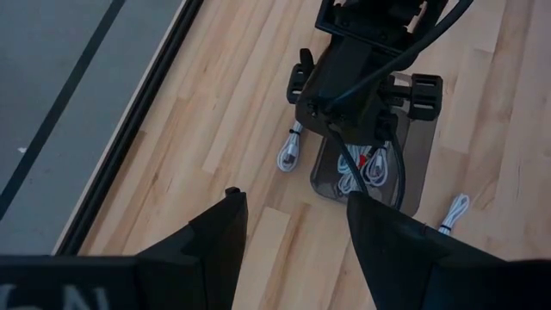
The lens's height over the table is 44 centimetres.
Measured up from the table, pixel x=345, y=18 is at 25 centimetres.
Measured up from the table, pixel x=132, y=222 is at 0 centimetres.
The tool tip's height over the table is 33 centimetres.
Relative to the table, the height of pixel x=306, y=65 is 12 centimetres.
